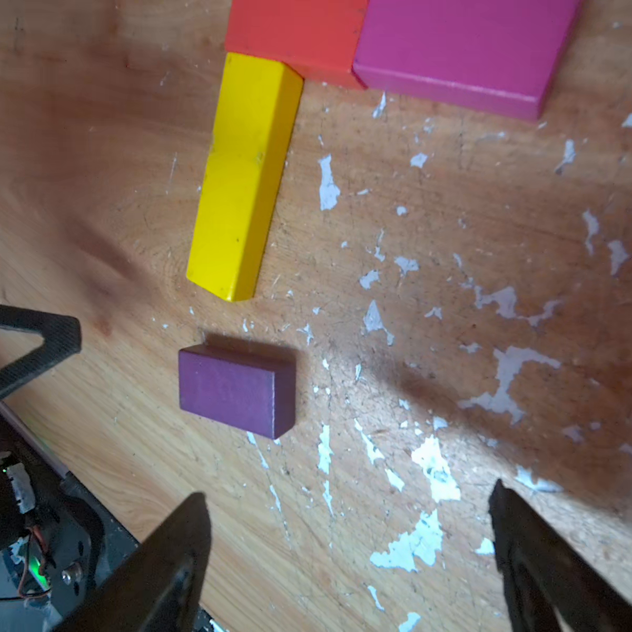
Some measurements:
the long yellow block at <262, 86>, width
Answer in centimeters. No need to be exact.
3 centimetres
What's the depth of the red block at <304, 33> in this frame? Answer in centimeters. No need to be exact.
13 centimetres
